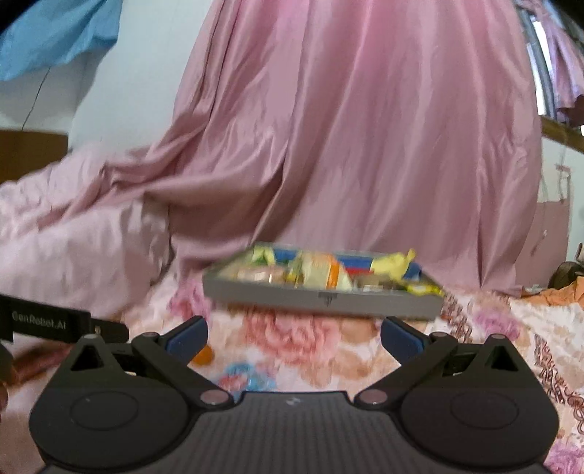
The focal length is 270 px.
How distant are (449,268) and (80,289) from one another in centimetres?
81.6

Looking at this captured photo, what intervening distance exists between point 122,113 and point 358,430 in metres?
1.238

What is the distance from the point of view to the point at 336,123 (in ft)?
2.169

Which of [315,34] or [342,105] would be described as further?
[342,105]

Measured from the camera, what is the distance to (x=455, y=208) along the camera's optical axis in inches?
24.46

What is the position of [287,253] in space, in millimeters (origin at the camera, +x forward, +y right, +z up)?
(608, -16, -2)

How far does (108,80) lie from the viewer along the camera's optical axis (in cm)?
82.3

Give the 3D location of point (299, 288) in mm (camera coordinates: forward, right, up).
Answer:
(355, 7, -47)

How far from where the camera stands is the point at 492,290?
0.592m

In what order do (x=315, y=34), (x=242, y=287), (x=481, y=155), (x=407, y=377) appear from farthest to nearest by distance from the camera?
(x=481, y=155) → (x=315, y=34) → (x=242, y=287) → (x=407, y=377)

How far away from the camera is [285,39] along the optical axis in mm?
594

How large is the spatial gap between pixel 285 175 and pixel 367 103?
0.326m

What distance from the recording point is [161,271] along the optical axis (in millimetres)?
531

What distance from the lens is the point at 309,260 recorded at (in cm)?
39.9

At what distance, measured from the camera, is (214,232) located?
0.581 meters

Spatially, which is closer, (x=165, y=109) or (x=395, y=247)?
(x=395, y=247)

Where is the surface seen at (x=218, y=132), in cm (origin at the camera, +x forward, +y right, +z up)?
(61.4, -19.1, 30.4)

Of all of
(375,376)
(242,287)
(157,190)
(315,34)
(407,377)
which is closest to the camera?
(407,377)

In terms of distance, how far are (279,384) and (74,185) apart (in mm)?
721

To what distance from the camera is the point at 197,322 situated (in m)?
0.112

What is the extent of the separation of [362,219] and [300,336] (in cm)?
36.8

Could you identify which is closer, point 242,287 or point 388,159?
point 242,287

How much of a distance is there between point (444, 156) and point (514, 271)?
427mm
